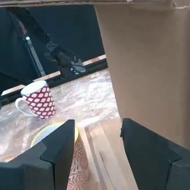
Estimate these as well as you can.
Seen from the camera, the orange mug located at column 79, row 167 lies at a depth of 29 centimeters.
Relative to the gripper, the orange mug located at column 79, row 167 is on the left.
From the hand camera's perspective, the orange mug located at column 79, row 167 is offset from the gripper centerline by 16 centimeters down.
